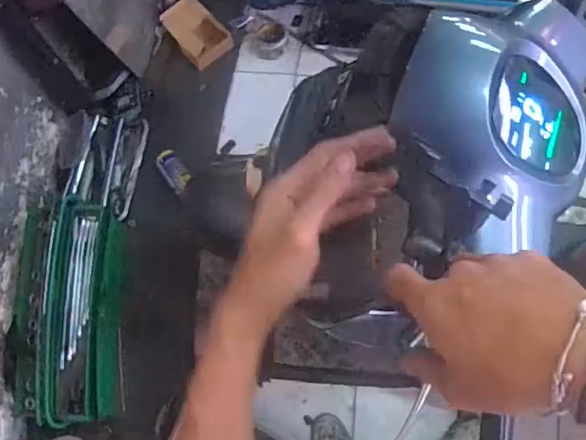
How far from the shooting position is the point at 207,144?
1717 millimetres

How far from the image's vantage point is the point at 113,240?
145.5 cm

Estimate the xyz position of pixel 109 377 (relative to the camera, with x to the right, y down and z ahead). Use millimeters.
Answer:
(-528, 391, 1393)

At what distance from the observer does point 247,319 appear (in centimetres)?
37.3

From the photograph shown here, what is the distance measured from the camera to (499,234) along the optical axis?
0.505 meters

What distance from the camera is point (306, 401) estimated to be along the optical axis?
4.729 ft

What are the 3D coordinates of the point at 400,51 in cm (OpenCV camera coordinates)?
(10.9, -19.3, 58.9)

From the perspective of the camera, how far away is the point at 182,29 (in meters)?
1.756

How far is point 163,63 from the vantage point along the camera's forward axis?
1.782 m

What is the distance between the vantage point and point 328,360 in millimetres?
1408

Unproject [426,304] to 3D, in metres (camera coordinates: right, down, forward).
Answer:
(0.074, 0.047, 0.291)

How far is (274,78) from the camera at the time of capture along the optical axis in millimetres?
1728
